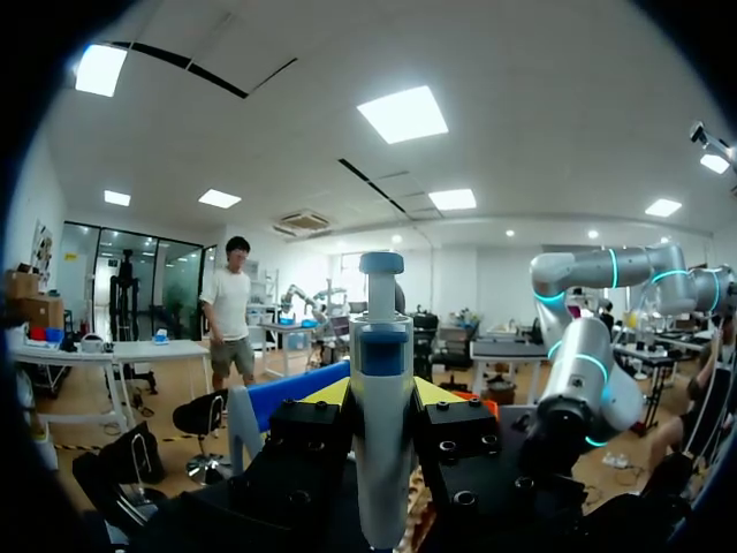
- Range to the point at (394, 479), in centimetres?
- 7 cm.
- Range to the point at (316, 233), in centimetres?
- 506 cm.
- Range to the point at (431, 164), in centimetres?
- 241 cm.
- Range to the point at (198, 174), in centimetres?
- 221 cm.
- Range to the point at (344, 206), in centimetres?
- 370 cm.
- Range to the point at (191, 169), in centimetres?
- 206 cm.
